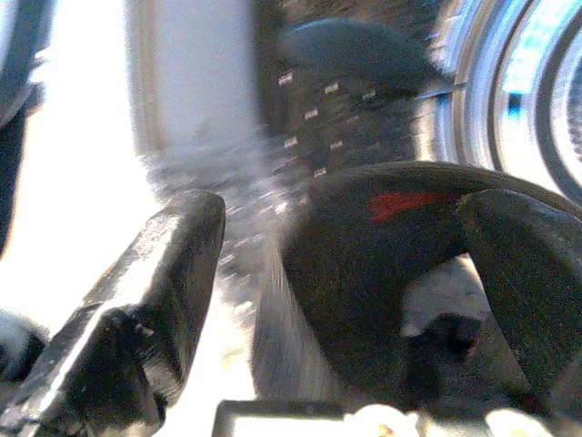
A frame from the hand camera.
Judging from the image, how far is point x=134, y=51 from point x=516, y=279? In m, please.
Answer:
It's about 0.199 m.
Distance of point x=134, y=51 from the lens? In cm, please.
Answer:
I'd estimate 19.1 cm.
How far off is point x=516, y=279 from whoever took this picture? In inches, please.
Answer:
Approximately 3.0 in.
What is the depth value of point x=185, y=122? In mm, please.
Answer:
Somewhere near 211 mm.
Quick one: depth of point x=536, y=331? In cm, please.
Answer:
7.1 cm.
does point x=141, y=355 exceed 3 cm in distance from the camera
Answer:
Yep.
